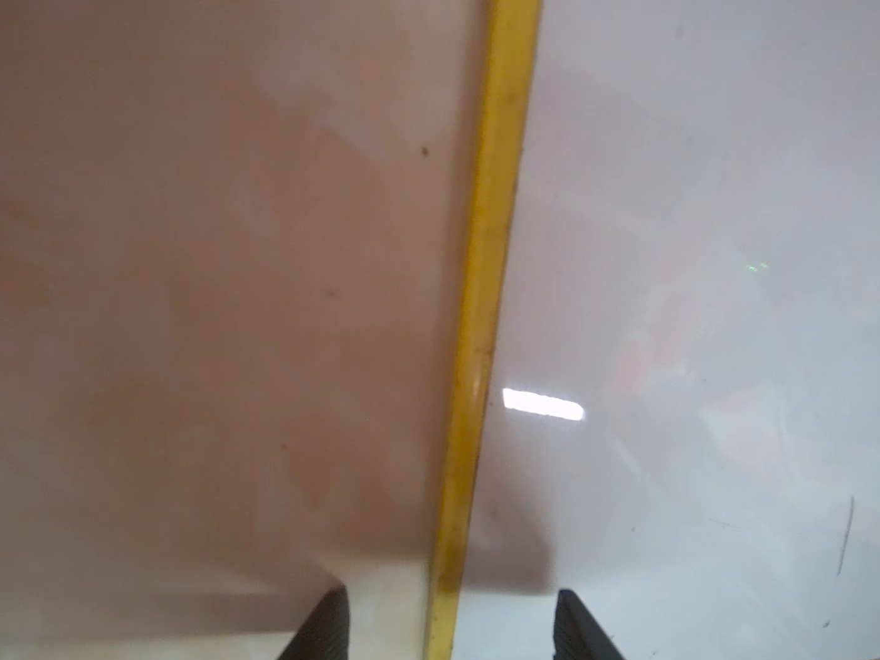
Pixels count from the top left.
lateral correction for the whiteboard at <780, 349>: right
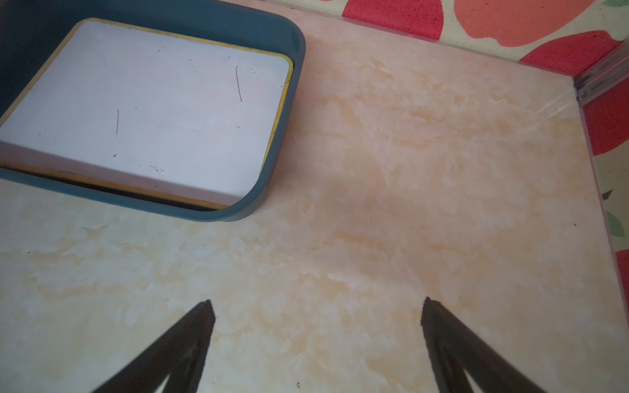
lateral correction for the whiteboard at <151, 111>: left
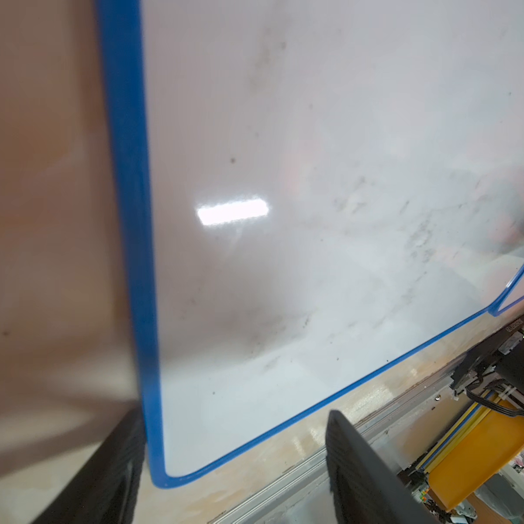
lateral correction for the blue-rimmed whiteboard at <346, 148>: right
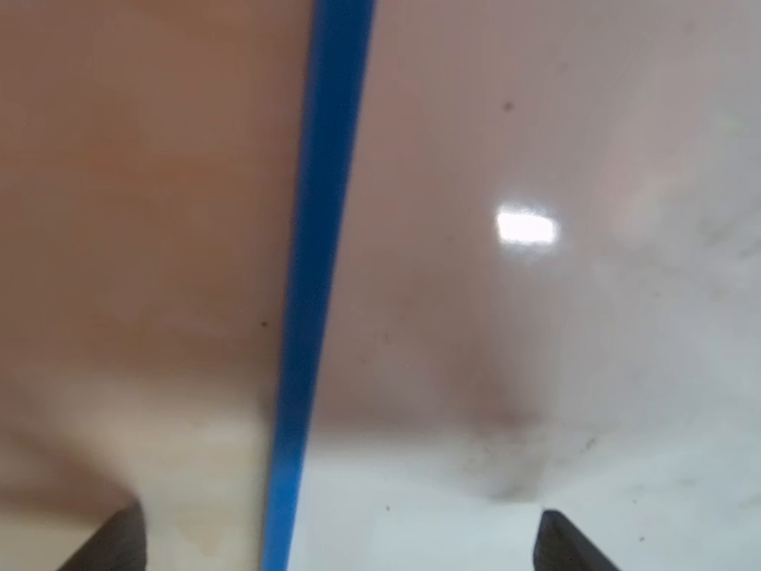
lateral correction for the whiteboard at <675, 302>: right
